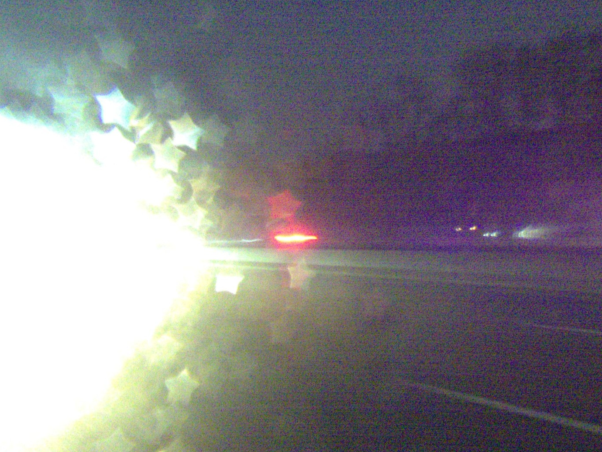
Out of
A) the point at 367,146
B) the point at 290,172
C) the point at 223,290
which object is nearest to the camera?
the point at 223,290

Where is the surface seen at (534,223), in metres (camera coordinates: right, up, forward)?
(19.19, 0.19, 35.14)

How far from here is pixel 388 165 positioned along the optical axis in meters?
53.6

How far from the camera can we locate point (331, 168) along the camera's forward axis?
56.7 m

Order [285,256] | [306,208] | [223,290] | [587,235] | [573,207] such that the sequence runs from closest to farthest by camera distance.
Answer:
[223,290]
[285,256]
[587,235]
[573,207]
[306,208]

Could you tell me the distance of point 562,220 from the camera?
34038 mm

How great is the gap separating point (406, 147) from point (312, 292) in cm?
4267

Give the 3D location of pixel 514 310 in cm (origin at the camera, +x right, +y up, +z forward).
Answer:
(412, -158, 827)

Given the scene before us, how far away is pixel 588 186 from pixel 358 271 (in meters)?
28.3

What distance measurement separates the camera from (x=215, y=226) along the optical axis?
69.8 metres

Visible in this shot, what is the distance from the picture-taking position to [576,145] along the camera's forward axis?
3865 centimetres

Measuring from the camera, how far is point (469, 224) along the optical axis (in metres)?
39.1

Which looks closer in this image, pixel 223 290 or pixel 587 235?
pixel 223 290

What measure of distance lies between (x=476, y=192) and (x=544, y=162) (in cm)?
625

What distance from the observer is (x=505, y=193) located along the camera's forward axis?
41734 millimetres

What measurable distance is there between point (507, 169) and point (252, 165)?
133 ft

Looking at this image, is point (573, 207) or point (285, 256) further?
point (573, 207)

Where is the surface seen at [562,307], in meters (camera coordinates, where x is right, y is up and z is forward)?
(5.14, -1.55, 8.36)

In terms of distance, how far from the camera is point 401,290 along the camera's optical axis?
11.7 meters

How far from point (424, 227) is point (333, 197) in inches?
666

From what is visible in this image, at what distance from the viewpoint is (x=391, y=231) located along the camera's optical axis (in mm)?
42984

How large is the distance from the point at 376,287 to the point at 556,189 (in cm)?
3095

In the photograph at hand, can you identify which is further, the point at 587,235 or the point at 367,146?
the point at 367,146
